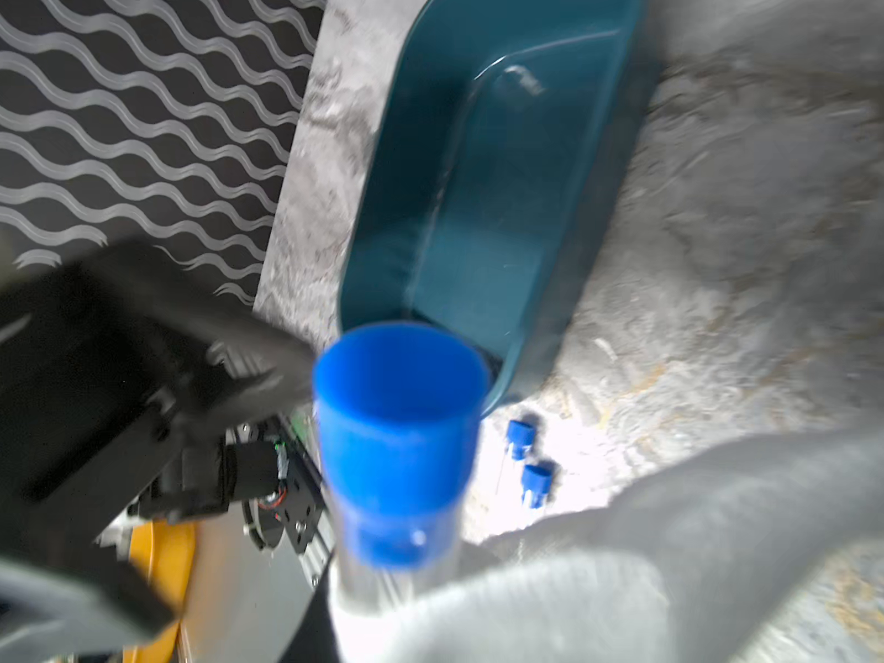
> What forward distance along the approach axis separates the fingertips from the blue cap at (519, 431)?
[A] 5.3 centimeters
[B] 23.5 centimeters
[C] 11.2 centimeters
[C] 11.2 centimeters
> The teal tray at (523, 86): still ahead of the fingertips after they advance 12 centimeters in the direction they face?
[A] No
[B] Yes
[B] Yes
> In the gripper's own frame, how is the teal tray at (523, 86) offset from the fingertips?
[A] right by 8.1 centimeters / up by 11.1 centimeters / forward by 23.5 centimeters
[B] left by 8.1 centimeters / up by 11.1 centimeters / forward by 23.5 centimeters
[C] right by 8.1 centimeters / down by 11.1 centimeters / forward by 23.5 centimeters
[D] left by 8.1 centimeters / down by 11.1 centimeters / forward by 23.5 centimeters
[A] right by 8.1 centimeters / up by 11.1 centimeters / forward by 23.5 centimeters
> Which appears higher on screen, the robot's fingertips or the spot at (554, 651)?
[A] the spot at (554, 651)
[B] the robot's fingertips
[B] the robot's fingertips
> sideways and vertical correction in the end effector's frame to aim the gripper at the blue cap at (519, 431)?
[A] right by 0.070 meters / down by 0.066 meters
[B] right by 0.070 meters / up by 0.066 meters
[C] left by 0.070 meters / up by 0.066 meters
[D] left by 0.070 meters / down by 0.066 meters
[A] right by 0.070 meters / down by 0.066 meters
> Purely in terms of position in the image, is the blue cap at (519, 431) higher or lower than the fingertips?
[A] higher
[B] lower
[A] higher
